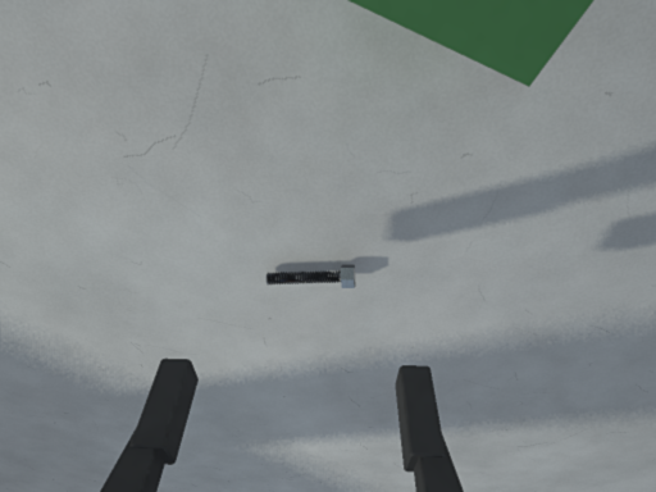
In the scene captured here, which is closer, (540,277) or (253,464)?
(540,277)

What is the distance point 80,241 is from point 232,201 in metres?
0.062

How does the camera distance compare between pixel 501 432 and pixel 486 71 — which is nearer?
pixel 486 71

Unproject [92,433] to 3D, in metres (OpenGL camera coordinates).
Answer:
(-0.153, -0.122, -0.267)

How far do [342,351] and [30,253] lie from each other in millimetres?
133

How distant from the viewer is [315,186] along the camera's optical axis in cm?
13.0

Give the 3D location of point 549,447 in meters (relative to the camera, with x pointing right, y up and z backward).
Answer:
(0.137, -0.125, -0.255)

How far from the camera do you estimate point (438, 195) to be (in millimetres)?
130

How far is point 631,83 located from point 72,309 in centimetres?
21.3

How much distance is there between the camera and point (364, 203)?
0.134 meters

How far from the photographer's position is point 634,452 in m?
0.255

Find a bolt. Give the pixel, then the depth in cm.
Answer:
[315, 277], 15.0 cm

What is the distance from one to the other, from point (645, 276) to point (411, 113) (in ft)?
0.366

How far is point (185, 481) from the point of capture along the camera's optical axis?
1.058 ft

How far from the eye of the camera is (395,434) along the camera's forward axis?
0.251 metres

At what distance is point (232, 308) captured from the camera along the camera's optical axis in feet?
0.569

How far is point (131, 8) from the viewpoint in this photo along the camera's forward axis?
9.8 centimetres
